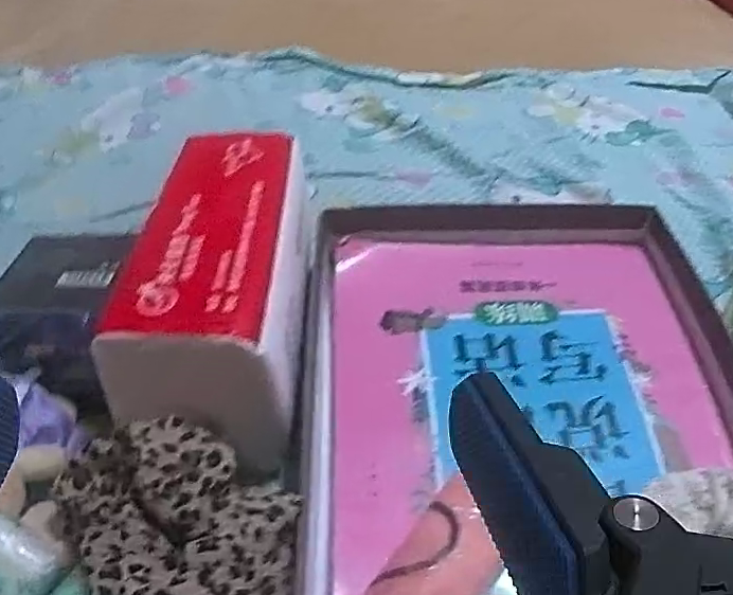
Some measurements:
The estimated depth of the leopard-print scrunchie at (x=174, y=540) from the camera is 219 mm.
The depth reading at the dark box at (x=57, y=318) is 289 mm.
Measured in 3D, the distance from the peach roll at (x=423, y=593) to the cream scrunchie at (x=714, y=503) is 138 mm.
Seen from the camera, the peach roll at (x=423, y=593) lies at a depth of 232 mm.
